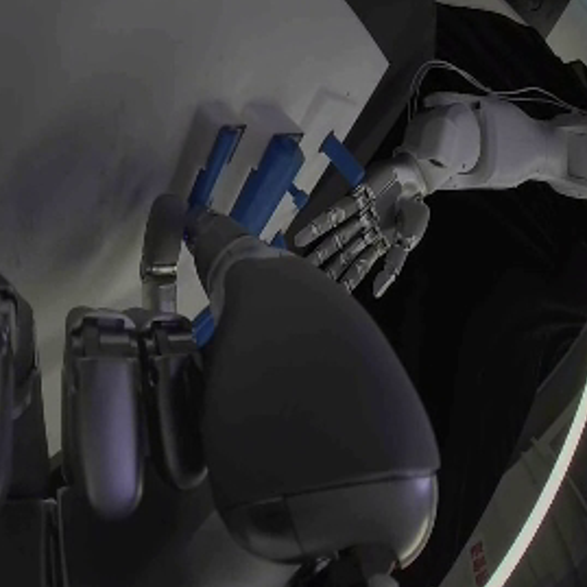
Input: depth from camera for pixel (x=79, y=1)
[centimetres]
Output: Approx. 4.9 centimetres
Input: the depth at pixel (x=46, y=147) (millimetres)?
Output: Approx. 68 millimetres
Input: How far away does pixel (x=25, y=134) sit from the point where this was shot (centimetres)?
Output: Approx. 5.8 centimetres
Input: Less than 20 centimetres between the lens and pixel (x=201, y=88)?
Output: Yes
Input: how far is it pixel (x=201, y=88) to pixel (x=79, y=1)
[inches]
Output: Approx. 2.6 inches
